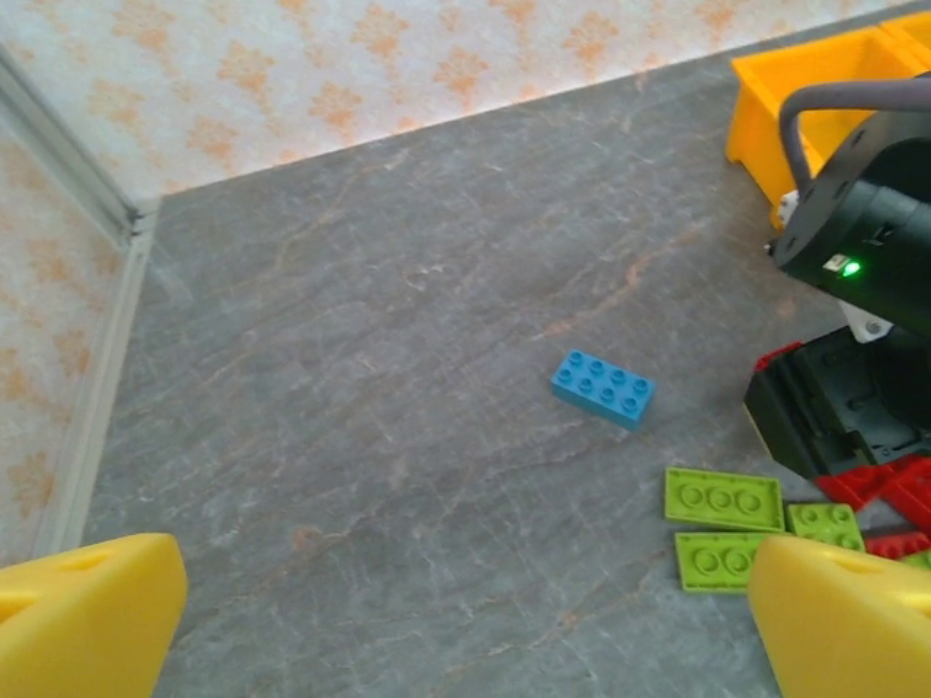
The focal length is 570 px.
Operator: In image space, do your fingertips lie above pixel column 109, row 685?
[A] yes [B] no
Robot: [A] yes
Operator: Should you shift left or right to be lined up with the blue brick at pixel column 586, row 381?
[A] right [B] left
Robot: [A] right
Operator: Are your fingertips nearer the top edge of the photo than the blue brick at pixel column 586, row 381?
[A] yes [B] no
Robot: [B] no
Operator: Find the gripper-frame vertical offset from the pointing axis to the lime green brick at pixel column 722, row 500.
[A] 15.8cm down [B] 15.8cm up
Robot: [A] 15.8cm down
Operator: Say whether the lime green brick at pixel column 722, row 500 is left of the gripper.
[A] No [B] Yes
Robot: [A] No
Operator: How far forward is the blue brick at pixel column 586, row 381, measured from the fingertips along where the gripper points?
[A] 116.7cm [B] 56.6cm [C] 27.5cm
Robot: [C] 27.5cm
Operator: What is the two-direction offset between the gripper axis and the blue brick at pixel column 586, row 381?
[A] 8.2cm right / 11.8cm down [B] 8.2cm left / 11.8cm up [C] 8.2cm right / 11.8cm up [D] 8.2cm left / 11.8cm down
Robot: [A] 8.2cm right / 11.8cm down
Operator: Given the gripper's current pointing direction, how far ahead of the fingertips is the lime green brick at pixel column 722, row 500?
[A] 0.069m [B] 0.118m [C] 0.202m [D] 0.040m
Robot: [C] 0.202m
